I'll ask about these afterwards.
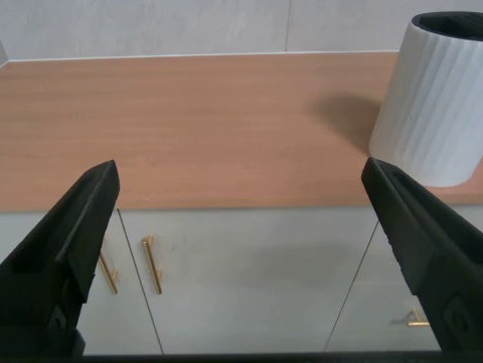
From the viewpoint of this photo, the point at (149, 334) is 81.0 centimeters away.
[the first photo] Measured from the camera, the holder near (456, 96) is 40.3 centimeters away.
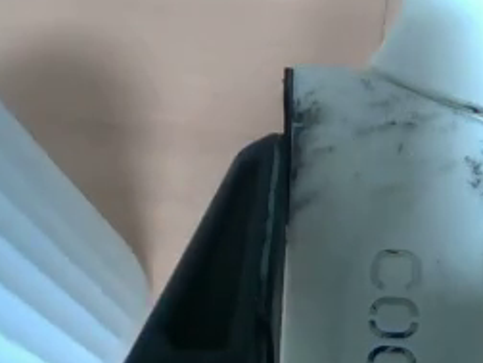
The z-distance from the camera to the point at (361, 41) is 50.1 centimeters.
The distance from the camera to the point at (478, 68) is 12.9 centimeters.
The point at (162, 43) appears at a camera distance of 53.1 centimeters.
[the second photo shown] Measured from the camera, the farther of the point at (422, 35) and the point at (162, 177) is the point at (162, 177).
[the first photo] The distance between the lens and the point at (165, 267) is 58.5 centimeters.
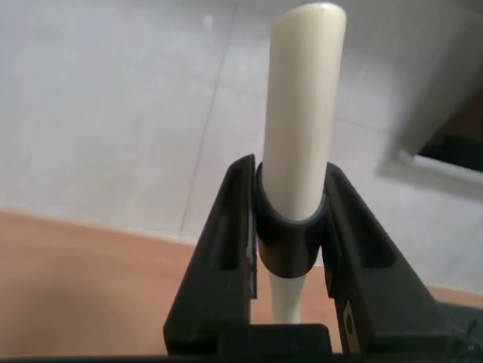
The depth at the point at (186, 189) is 79.9 centimeters.
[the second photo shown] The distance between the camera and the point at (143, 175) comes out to 48.4 centimeters.
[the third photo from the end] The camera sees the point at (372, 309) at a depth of 73.7 centimeters.
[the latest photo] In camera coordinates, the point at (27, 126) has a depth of 71.8 centimeters.
